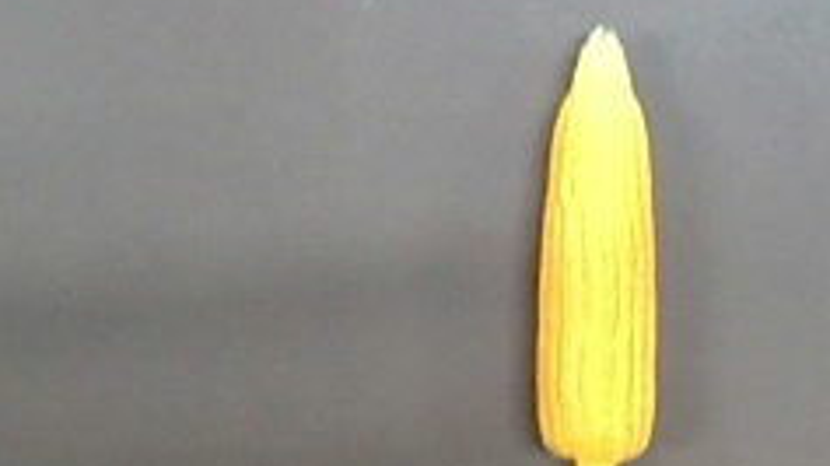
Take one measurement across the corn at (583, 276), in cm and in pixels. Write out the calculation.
Real span ≈ 4.6 cm
Edge pixels: (541, 276), (653, 276)
Apparent span = 653 - 541 = 112 px
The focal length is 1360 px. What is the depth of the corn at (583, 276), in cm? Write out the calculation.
Depth = focal length · real span / apparent span = 1360 · 4.6 / 112 = 55.9 cm
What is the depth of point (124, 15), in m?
0.579
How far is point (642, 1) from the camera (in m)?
0.579
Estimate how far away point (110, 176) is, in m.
0.590
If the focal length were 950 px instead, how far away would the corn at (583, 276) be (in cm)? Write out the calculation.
Depth = focal length · real span / apparent span = 950 · 4.6 / 112 = 39.0 cm
